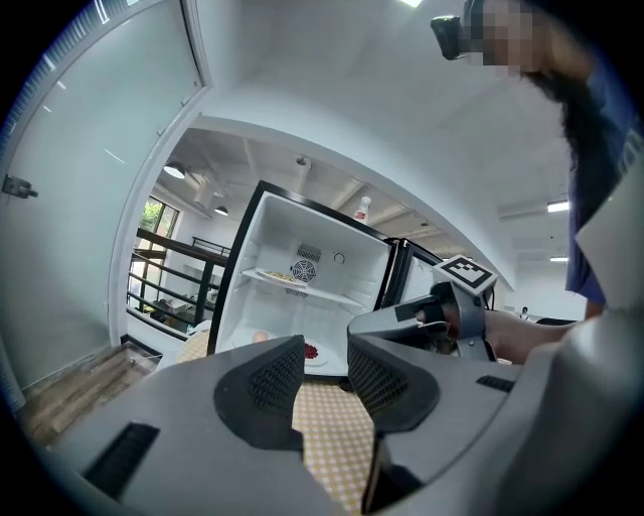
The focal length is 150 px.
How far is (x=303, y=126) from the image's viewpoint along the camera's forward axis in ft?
3.770

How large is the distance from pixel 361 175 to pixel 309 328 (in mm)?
1498

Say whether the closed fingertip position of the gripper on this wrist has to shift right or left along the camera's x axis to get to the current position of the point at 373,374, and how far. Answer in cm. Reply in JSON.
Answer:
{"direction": "right", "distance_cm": 1.9}

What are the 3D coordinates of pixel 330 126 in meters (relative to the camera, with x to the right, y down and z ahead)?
(0.071, -1.311, 1.216)

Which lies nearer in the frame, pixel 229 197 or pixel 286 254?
pixel 286 254

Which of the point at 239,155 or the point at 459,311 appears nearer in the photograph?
the point at 459,311

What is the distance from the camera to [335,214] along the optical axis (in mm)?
384

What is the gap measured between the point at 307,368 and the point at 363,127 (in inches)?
79.87

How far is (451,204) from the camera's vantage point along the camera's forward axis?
65.97 inches

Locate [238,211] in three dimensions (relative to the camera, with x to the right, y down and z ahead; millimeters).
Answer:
(-2660, -1525, 4317)

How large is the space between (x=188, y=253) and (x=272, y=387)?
136.0 centimetres

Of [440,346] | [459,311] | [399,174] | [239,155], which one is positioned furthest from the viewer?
[239,155]

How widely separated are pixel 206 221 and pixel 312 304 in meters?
5.284

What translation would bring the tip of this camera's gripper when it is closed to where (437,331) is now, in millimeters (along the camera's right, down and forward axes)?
(108, 19, 15)

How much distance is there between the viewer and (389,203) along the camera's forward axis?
3.421m

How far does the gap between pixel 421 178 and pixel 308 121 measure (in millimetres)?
1401

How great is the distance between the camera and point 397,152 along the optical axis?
1.415 meters

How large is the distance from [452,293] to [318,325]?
53.9cm

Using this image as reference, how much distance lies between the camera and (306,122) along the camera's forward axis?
1157 millimetres

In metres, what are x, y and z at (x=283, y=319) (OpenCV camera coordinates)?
(-0.153, 0.231, 0.546)

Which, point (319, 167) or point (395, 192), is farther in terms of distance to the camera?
point (319, 167)

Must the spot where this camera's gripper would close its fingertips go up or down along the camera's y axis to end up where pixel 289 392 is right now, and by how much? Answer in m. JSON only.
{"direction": "down", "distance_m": 0.028}

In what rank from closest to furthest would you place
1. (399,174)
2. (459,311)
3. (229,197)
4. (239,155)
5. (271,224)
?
(459,311)
(271,224)
(399,174)
(239,155)
(229,197)

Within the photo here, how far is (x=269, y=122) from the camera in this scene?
1.077m

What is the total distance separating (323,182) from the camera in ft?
11.264

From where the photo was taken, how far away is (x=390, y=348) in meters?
0.073

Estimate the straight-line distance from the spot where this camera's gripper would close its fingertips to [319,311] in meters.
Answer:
0.506
